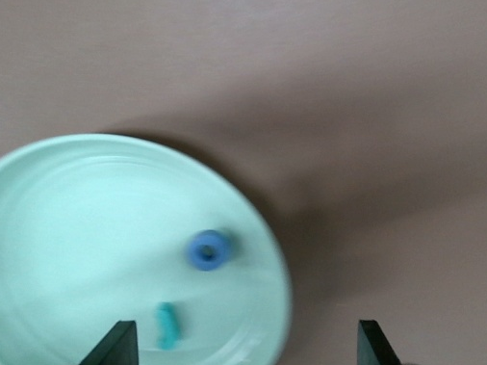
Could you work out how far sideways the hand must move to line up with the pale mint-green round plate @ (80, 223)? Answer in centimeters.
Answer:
left by 10.5
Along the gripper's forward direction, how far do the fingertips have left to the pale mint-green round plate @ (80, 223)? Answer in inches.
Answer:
2.4
